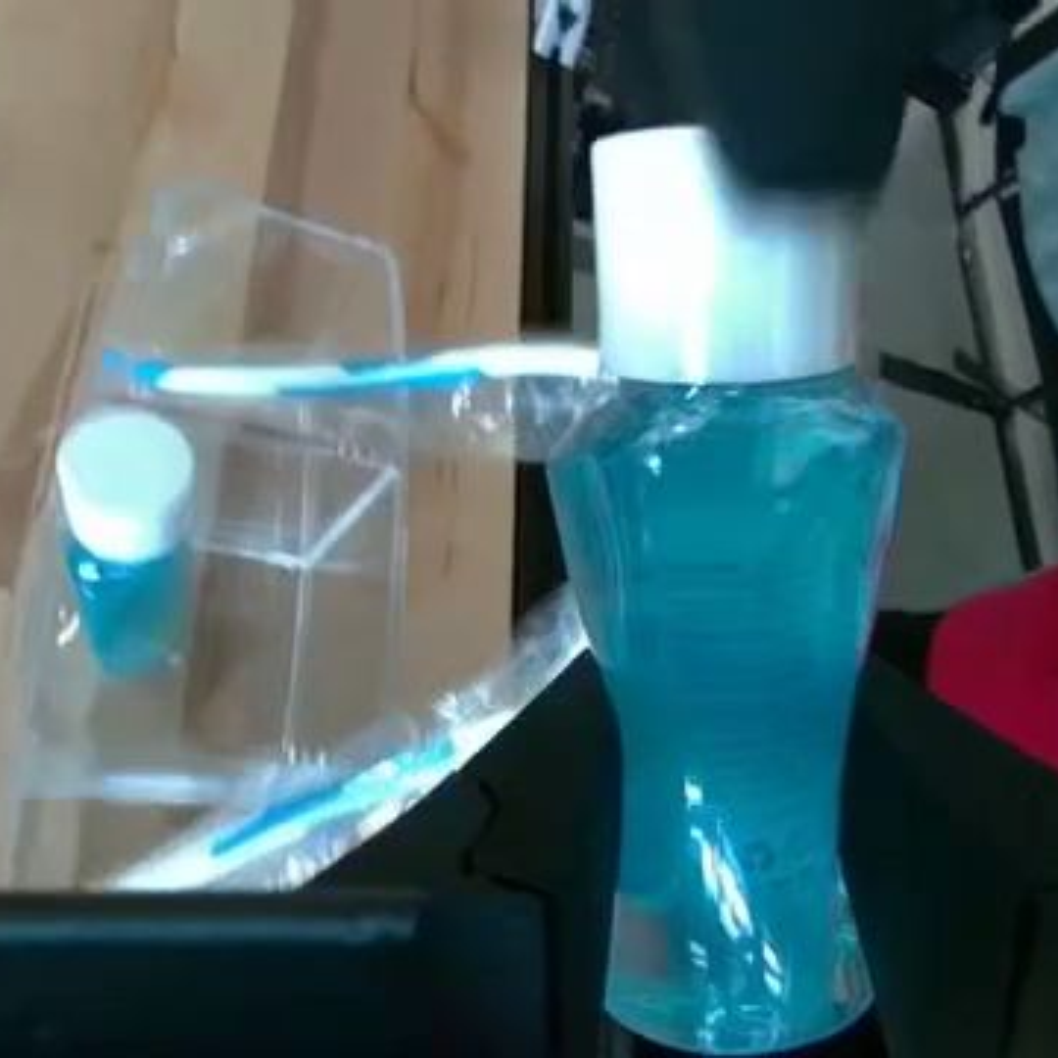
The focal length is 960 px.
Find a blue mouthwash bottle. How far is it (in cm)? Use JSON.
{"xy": [721, 480], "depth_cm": 7.9}
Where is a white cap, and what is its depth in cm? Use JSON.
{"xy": [721, 263], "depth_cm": 7.6}
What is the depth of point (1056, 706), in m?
0.594
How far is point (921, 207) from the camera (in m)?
2.212
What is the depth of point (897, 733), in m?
0.081
